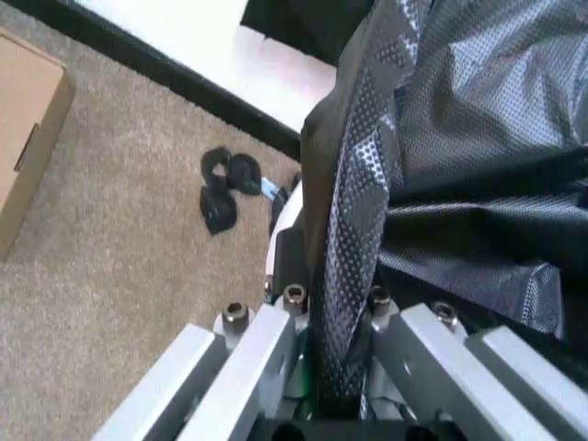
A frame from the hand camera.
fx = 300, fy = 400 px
Query: what is distance of the point at (62, 286) to the camera
I need it in cm. Roughly is fine. Spell it out.
Result: Thirty-five centimetres
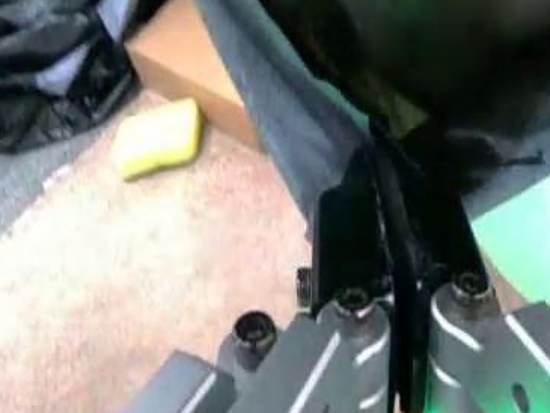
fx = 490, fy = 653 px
Query: what is distance of the point at (172, 9) to the camera
I need it in cm. Roughly is fine. Spell it out.
Result: Seventy-six centimetres
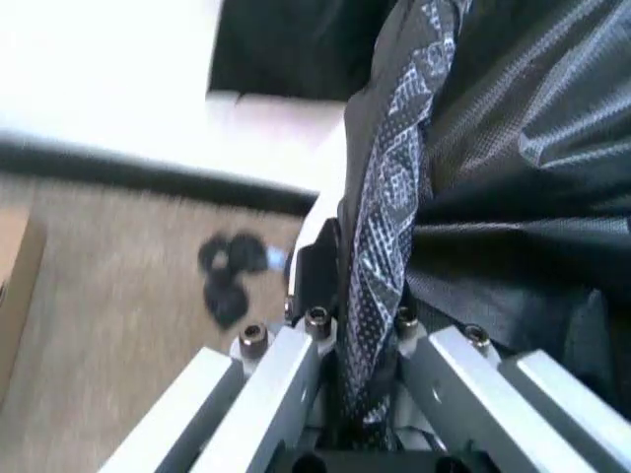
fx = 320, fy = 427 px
Query: what is distance of the point at (201, 233) to the camera
I need it in cm. Roughly is fine. Spell it out.
Result: Fifty centimetres
